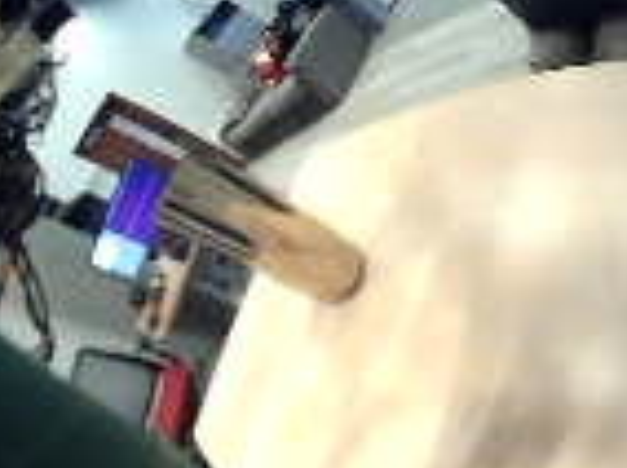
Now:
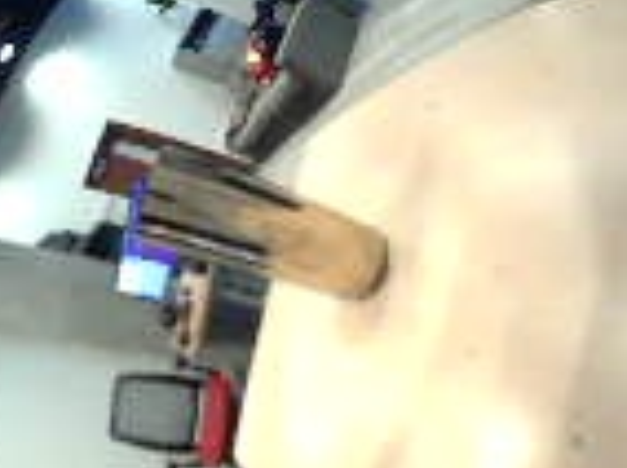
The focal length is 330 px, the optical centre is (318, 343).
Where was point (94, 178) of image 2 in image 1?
[85, 147]
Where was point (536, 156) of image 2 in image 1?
[511, 205]
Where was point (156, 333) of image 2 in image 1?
[124, 313]
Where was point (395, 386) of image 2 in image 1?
[359, 388]
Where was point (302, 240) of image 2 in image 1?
[288, 244]
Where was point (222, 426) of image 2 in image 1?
[181, 410]
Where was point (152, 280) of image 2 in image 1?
[128, 259]
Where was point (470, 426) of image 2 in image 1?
[422, 429]
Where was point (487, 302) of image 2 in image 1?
[450, 324]
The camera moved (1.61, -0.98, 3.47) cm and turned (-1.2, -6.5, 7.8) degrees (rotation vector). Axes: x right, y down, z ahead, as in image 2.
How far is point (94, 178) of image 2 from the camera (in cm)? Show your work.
In image 1: (85, 147)
Lens distortion: too large to triangulate
Depth by eye ≈ 296.8 cm
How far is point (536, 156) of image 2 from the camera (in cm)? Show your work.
In image 1: (511, 205)
Lens distortion: too large to triangulate
Depth by eye ≈ 24.0 cm
